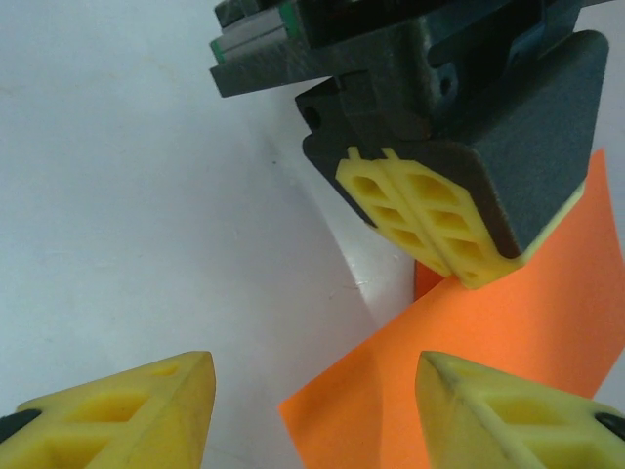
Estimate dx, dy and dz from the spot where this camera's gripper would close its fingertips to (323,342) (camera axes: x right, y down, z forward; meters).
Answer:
(0.004, 0.006, 0.049)

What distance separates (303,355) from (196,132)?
99 millimetres

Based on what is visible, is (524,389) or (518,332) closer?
(524,389)

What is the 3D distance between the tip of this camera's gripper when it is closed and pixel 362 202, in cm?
4.6

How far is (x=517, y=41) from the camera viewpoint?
0.072 meters

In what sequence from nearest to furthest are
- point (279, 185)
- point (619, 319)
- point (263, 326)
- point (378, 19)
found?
point (378, 19)
point (263, 326)
point (279, 185)
point (619, 319)

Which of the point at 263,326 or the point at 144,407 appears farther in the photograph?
the point at 263,326

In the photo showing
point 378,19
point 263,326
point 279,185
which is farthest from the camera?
point 279,185

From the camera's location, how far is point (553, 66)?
75 mm

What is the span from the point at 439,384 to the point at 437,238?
36mm

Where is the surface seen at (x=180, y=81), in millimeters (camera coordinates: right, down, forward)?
(-57, -67, 166)

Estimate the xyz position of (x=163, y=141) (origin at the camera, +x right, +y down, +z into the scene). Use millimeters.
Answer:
(-59, -37, 152)

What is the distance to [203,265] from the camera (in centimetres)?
13.9

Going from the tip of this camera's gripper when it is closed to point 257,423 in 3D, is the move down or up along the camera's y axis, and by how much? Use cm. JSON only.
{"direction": "down", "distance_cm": 2.8}

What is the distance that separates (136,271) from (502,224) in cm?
11.3

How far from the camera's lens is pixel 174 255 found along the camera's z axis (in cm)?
13.6

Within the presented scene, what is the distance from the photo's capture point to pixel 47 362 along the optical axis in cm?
11.2

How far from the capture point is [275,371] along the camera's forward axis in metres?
0.133

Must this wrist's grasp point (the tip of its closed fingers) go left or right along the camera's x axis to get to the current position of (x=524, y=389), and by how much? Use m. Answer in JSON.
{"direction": "right", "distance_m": 0.039}

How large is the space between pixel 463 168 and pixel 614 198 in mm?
246

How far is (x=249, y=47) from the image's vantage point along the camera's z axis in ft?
0.279

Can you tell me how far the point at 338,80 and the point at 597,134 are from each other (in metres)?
0.283

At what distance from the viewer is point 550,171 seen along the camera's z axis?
7.8 cm

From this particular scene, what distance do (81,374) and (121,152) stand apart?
0.079 metres

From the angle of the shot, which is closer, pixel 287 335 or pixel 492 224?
pixel 492 224

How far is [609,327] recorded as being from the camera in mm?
190

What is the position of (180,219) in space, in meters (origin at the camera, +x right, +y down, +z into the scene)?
(-0.048, -0.006, 0.142)
